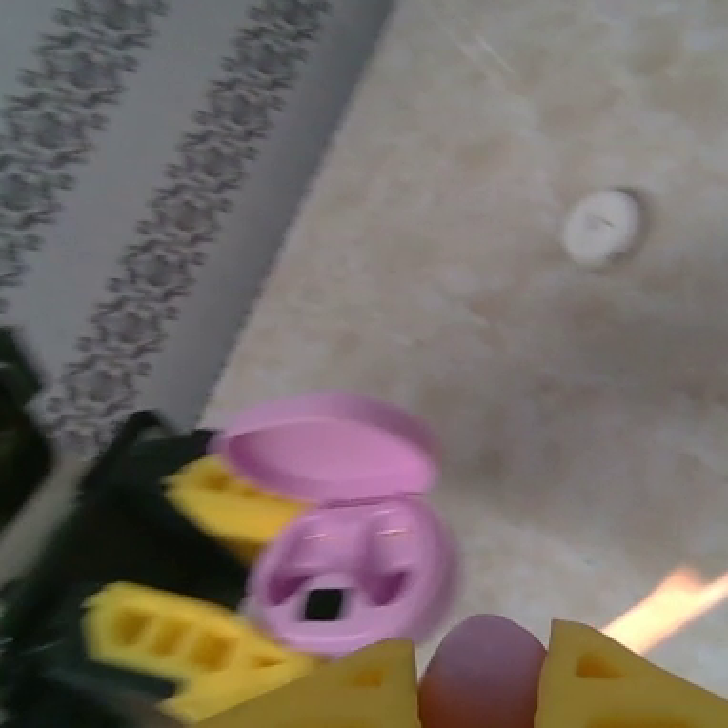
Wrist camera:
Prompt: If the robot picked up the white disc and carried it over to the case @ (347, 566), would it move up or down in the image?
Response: down

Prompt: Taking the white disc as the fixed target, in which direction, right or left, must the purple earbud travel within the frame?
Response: right

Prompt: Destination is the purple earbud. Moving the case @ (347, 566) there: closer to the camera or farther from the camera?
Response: closer

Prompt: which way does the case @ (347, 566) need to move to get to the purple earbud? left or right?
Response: right

